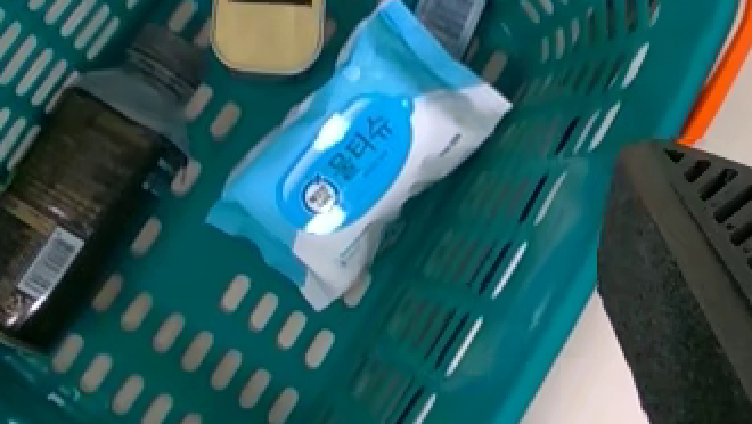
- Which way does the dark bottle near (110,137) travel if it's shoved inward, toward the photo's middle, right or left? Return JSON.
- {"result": "right"}
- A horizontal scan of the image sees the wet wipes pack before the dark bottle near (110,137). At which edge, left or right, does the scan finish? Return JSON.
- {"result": "left"}
